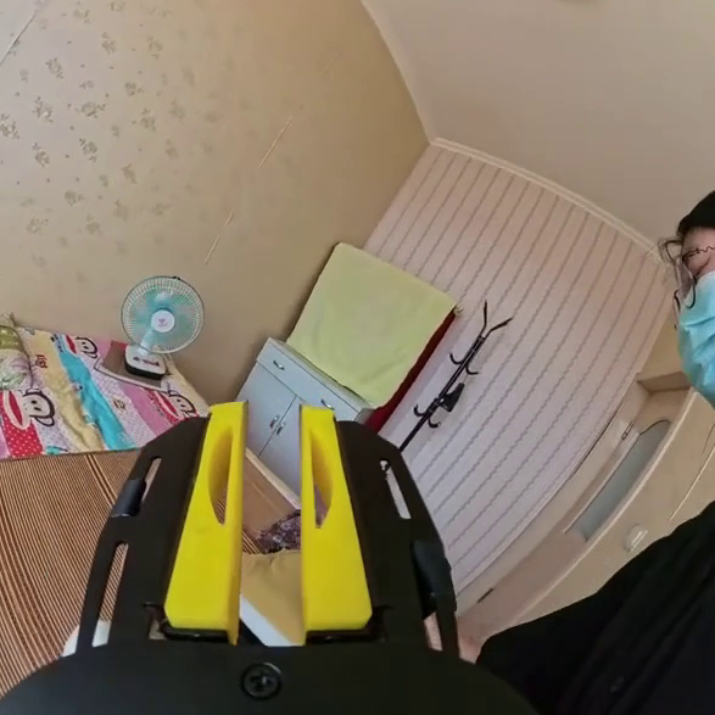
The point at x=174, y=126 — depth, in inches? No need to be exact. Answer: 42
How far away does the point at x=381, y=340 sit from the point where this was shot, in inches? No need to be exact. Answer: 85
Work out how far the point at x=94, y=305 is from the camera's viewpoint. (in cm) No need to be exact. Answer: 115
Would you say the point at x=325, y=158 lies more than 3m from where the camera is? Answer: Nope.
